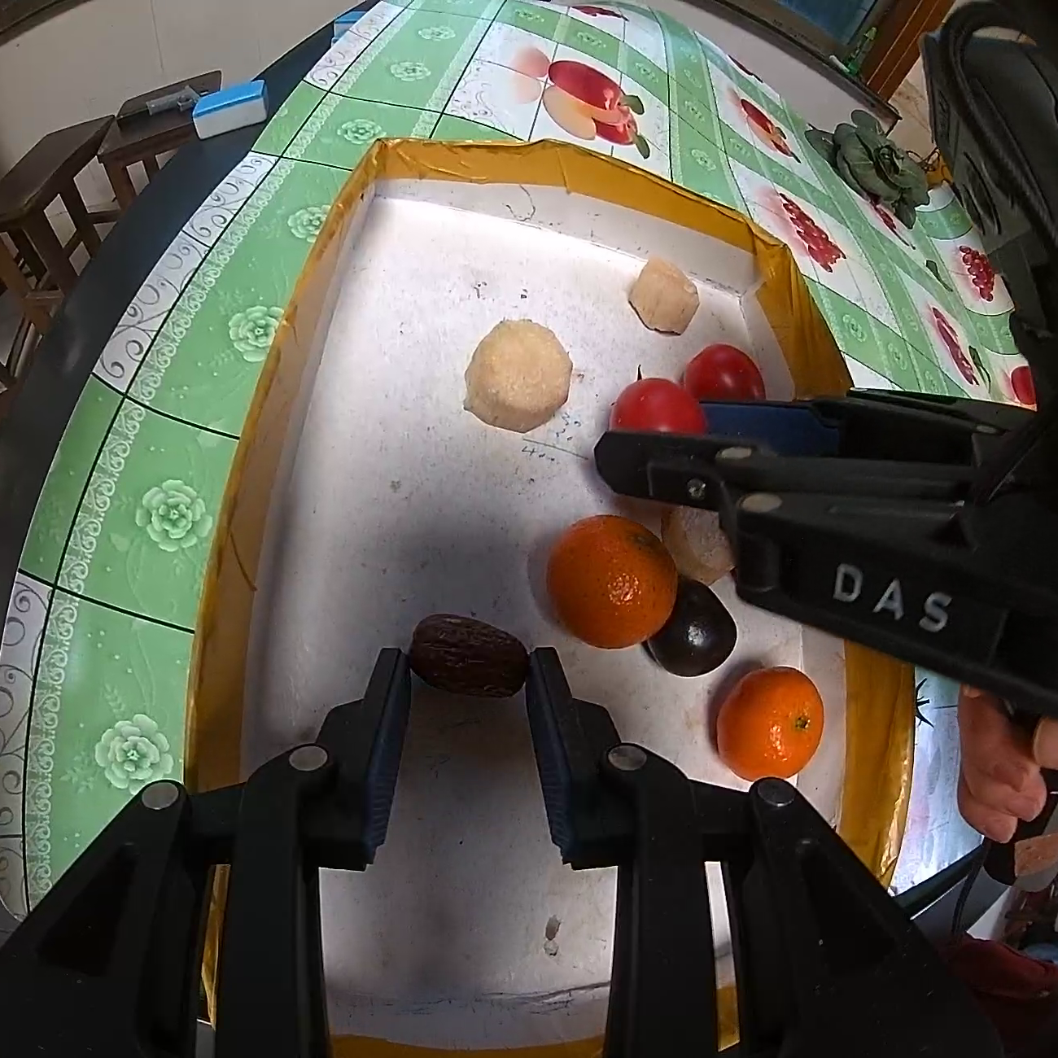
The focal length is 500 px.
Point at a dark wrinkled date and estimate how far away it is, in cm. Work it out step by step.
Position in the image: (469, 655)
Opposite edges: (462, 695), (475, 618)
Apparent size = √((475 - 462)² + (695 - 618)²) = 78 px
Real size ≈ 1.9 cm
Depth = focal length × real size / apparent size = 500 × 1.9 / 78 = 12.2 cm
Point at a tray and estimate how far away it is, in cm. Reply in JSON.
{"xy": [296, 391], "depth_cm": 12.8}
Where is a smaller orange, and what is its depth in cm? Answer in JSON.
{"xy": [770, 723], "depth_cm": 11.4}
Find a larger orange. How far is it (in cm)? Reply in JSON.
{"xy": [611, 582], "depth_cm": 11.5}
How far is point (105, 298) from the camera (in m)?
0.148
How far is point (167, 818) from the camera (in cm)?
5.9
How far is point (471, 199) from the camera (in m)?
0.173
